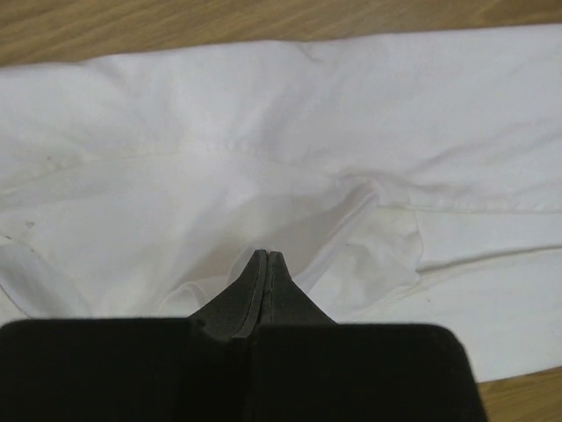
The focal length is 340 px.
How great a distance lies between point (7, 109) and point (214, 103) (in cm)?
11.0

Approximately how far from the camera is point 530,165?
235 millimetres

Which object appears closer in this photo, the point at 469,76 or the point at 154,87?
the point at 154,87

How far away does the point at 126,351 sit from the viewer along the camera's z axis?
0.105ft

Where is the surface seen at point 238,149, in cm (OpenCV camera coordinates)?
(-2.6, -3.8, 20.0)

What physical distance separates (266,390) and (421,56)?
221 mm

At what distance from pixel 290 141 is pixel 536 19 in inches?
6.73

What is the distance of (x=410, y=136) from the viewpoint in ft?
0.703

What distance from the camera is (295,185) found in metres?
0.209

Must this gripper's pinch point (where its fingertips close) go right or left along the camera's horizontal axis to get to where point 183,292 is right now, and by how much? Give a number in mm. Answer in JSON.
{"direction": "left", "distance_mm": 56}

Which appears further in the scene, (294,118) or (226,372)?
(294,118)

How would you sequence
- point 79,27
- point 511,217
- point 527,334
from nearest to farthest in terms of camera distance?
1. point 79,27
2. point 511,217
3. point 527,334

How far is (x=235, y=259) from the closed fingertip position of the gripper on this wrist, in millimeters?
72

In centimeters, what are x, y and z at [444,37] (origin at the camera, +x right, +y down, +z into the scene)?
(9.7, -10.6, 20.4)

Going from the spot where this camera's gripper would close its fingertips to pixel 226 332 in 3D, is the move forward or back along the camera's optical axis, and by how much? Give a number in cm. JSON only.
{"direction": "back", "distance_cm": 8.2}

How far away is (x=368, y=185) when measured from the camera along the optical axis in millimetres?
215

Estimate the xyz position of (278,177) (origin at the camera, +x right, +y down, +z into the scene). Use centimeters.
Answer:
(-0.3, -2.3, 20.7)

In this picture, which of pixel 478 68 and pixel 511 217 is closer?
pixel 478 68

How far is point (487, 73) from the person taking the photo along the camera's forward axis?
0.214 metres

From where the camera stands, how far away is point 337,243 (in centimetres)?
21.2

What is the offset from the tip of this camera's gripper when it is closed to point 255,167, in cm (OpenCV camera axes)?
(-1.0, -4.7, 5.5)

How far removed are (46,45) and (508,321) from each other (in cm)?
35.7

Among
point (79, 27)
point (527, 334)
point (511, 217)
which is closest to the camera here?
point (79, 27)

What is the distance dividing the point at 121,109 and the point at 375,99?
0.480 ft

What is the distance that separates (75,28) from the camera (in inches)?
6.99

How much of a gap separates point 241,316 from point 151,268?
5.92 inches

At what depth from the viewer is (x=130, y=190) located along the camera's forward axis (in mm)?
202
